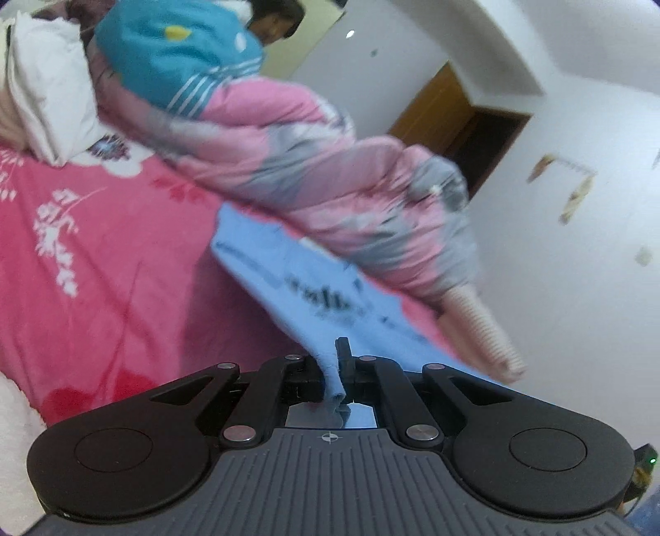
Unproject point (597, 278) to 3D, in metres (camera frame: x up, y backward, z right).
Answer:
(-0.030, -1.189, 1.414)

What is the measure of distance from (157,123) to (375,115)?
2415 mm

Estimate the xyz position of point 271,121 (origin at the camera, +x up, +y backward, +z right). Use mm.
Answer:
(371, -689, -148)

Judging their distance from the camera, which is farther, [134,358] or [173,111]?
[173,111]

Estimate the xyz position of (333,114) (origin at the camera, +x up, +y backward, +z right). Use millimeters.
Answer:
(471, -839, 8)

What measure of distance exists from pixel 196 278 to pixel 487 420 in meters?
0.352

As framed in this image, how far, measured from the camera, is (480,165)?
2335 mm

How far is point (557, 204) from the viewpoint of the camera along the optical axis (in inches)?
61.05

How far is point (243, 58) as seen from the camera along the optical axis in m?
0.671

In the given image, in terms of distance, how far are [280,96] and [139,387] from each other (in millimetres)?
722

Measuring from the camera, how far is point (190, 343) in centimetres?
26.6

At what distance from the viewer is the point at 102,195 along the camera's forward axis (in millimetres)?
337

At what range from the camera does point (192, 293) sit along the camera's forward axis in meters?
0.324

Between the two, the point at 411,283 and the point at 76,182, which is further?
the point at 411,283

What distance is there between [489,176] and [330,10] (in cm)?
179.3

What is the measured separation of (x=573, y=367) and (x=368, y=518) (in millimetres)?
1713

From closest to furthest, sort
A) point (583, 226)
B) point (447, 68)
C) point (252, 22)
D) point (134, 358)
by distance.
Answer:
point (134, 358) → point (252, 22) → point (583, 226) → point (447, 68)

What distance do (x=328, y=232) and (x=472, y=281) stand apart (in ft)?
1.771

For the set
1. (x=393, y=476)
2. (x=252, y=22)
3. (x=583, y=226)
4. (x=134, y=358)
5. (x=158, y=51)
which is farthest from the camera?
(x=583, y=226)

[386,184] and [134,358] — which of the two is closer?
[134,358]

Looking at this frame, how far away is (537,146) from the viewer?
5.993ft

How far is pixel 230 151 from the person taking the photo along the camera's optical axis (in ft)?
1.985

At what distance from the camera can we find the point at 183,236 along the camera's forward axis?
16.00 inches
